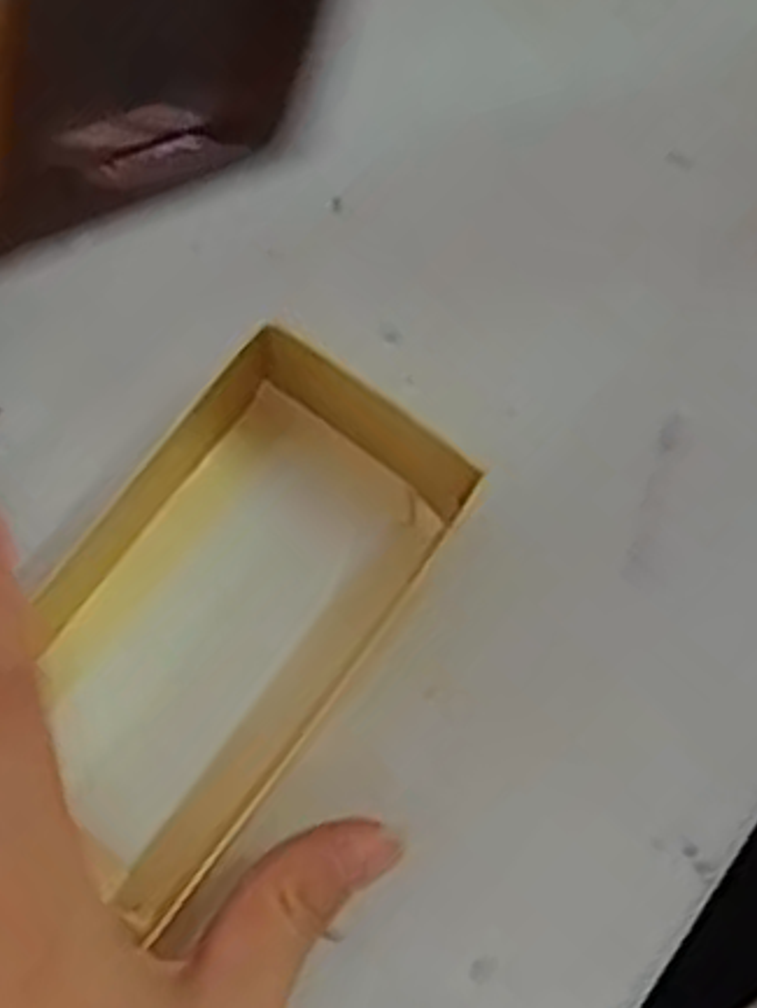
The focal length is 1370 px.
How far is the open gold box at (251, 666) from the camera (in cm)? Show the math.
Opposite edges: (445, 441), (106, 898)
Real size ≈ 11.8 cm
Size in the image = sqrt((445 - 106)^2 + (898 - 441)^2) = 569 px
Depth = focal length * real size / size in the image = 1370 * 11.8 / 569 = 28.4 cm
